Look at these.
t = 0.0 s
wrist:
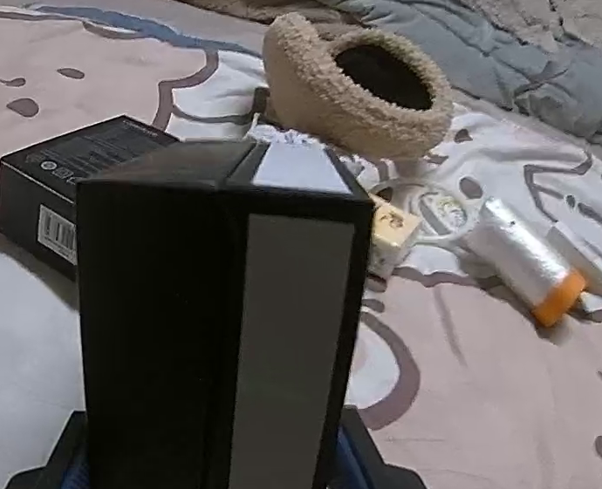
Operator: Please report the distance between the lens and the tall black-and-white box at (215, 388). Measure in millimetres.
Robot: 91 millimetres
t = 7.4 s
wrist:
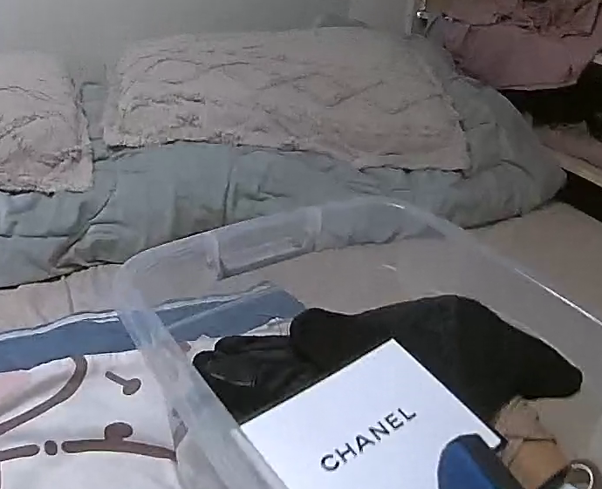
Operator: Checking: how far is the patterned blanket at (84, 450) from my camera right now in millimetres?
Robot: 408 millimetres
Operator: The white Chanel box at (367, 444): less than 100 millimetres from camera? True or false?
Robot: false
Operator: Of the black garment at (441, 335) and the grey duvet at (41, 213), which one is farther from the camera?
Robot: the grey duvet
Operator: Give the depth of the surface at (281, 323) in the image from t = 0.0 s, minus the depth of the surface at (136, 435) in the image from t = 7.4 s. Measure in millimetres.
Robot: -341 millimetres
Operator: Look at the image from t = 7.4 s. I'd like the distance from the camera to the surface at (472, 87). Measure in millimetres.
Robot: 1117 millimetres
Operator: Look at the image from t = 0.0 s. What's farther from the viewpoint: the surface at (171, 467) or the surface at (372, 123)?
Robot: the surface at (372, 123)
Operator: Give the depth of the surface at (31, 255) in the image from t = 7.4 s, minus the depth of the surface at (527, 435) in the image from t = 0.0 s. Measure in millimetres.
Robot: 413 millimetres
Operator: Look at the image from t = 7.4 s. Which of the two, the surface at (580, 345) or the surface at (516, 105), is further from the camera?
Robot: the surface at (516, 105)
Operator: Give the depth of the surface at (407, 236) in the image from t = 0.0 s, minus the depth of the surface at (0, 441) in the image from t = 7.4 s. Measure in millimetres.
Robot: -70 millimetres
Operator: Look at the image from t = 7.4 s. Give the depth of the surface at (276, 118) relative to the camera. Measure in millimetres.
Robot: 888 millimetres
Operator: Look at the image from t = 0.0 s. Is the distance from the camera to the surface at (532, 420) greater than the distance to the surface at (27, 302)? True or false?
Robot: true
